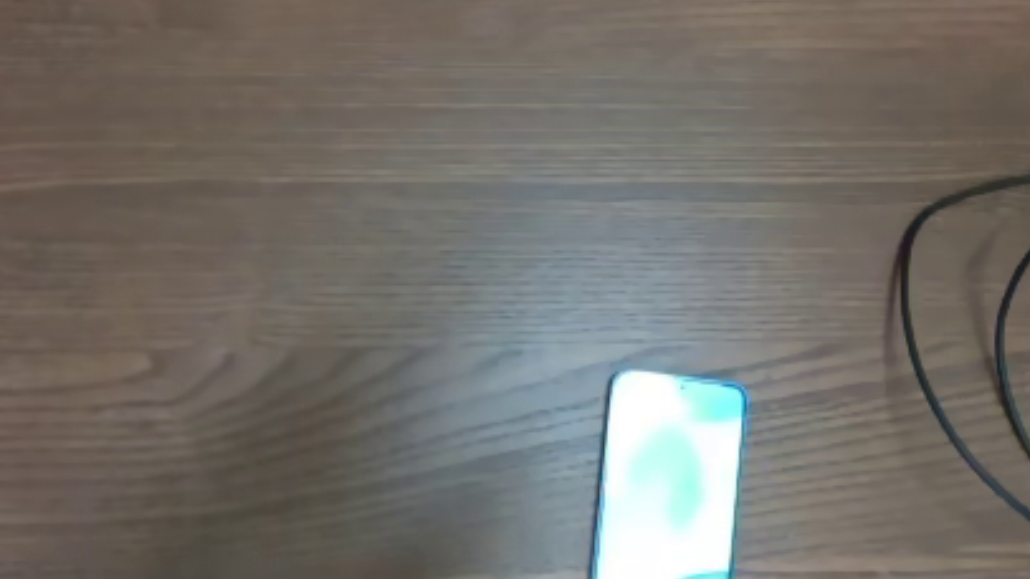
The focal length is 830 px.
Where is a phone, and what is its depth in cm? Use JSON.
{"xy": [676, 415], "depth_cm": 44.6}
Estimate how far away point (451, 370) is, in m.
0.44
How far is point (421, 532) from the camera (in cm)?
42.7
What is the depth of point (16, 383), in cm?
40.3
